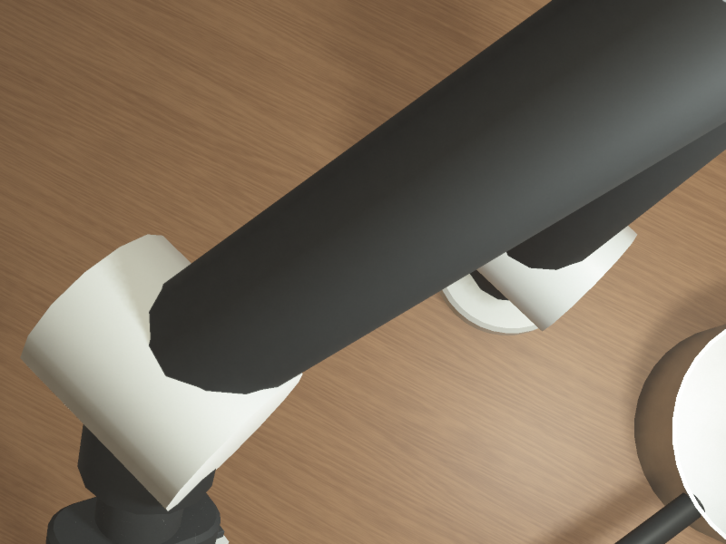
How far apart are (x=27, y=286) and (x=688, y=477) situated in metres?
0.625

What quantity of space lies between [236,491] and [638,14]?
614 mm

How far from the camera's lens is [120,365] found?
45.8 cm

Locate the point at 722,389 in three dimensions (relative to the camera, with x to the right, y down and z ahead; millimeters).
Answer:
(325, 106, 834)

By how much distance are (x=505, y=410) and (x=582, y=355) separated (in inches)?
3.39

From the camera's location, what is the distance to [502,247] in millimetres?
397

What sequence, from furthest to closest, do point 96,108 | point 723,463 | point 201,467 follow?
1. point 96,108
2. point 723,463
3. point 201,467

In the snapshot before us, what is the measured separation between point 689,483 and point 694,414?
61 millimetres

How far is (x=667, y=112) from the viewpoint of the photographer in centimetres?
34.0

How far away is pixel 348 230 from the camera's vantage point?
1.304 ft

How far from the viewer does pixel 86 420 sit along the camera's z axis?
1.569 feet

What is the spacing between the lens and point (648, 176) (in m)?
0.466

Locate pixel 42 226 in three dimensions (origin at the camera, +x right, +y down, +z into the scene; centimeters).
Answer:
(-30.0, -4.3, 86.3)

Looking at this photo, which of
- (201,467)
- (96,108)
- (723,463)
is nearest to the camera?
(201,467)

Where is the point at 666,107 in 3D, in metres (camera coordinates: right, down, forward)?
(0.111, -0.060, 0.338)

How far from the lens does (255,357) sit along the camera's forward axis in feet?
1.442

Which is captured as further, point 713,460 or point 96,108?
point 96,108

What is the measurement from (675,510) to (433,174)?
1.493ft

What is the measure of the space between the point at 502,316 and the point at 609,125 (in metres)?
0.479

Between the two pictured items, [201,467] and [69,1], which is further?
[69,1]

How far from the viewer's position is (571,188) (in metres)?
0.367

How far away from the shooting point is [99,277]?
46.7 centimetres

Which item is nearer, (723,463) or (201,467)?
(201,467)
